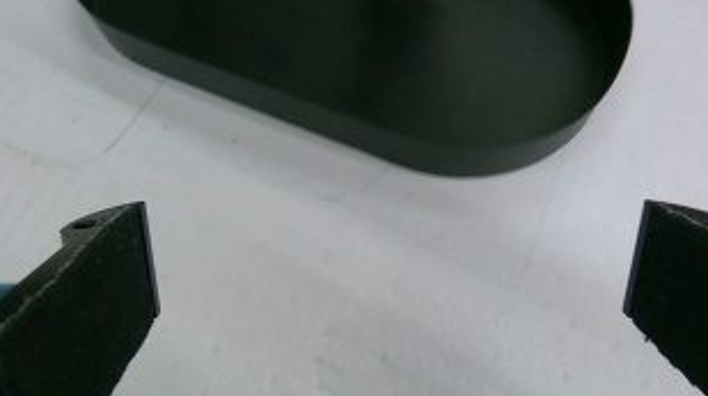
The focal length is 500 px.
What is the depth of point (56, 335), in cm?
6.6
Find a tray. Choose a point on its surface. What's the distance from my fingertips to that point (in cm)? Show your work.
Where the fingertips would meet: at (374, 239), depth ≈ 11.2 cm
Tray: at (491, 152), depth ≈ 20.7 cm
Ahead = object depth − fingertip depth = 20.7 − 11.2 = 9.5 cm
Right of the fingertips ≈ 5.6 cm
Down from the fingertips ≈ -2.9 cm
Total distance = √(ahead² + right² + down²) = √(9.5² + 5.6² + (-2.9)²) = 11.4 cm
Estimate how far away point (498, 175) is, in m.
0.23
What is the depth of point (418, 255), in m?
0.22
